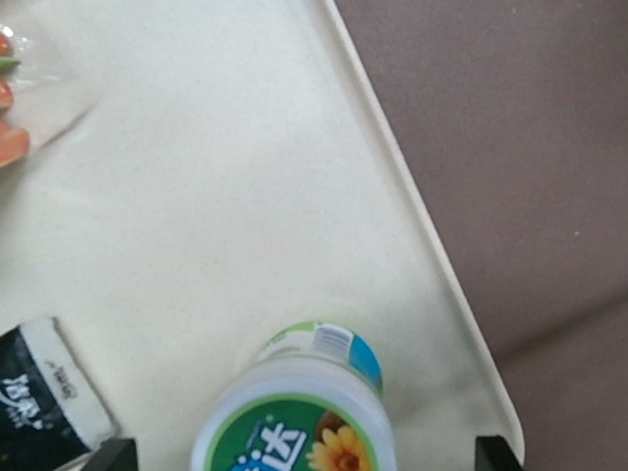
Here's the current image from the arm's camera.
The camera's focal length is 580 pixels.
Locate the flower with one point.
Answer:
x=343, y=464
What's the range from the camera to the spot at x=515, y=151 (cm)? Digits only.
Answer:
21.9
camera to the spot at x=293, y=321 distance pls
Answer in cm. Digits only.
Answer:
22.7
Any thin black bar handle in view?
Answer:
no
